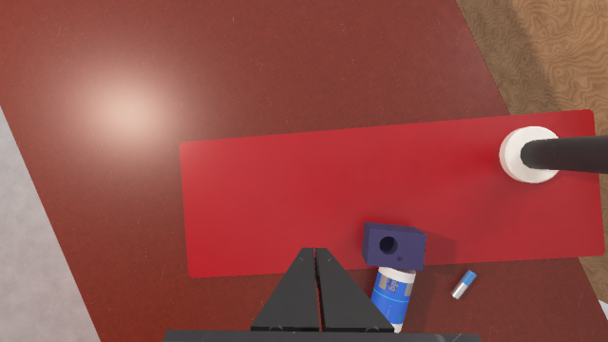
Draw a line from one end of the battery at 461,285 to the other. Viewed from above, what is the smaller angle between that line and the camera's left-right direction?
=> about 53 deg
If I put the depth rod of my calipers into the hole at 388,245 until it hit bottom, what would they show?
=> about 28 mm
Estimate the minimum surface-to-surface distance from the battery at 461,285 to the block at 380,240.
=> about 81 mm
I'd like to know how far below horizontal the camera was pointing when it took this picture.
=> about 87 deg
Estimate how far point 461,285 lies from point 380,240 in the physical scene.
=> about 170 mm
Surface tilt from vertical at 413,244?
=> about 90 deg
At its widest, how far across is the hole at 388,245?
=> about 27 mm
